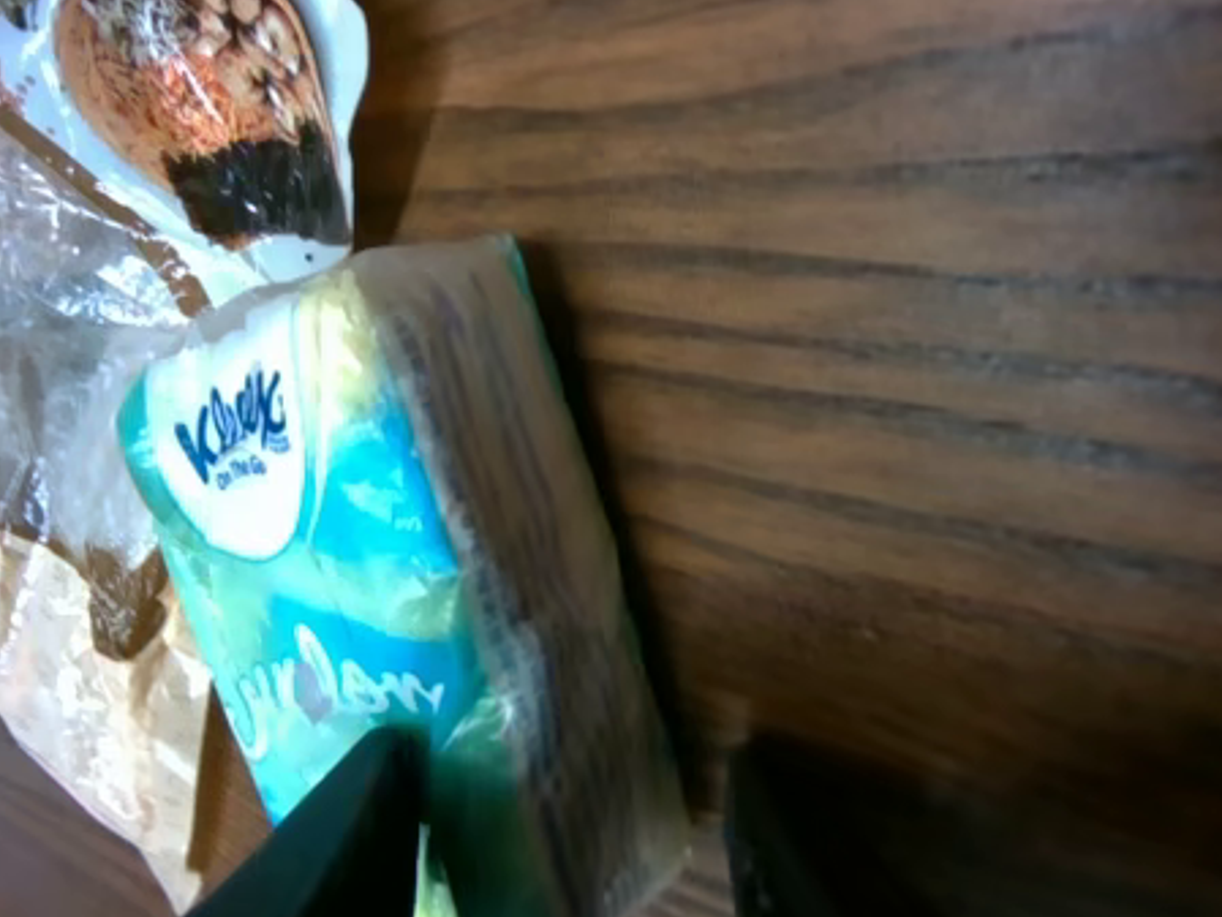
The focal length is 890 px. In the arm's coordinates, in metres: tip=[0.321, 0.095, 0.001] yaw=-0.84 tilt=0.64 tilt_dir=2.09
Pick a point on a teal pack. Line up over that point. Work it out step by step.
Teal pack: at (360, 466)
Going straight down, the gripper lands at: (594, 777)
Error right in the image: about -0.014 m
Error up in the image: about 0.037 m
Image right, in the arm's axes = (cos(yaw), sin(yaw)) = (cos(-0.84), sin(-0.84)) = (0.667, -0.745)
Image up, in the arm's axes = (-sin(yaw), cos(yaw)) = (0.745, 0.667)
Move = error right * image right + error up * image up = -0.014 * (0.667, -0.745) + 0.037 * (0.745, 0.667) = (0.018, 0.035) m
New position = tip + move = (0.321, 0.095) + (0.018, 0.035) = (0.339, 0.130) m
Distance to move = sqrt(0.018^2 + 0.035^2) = 0.039 m
Already lined up (within 0.02 m)? 0.039 >= 0.02, so no
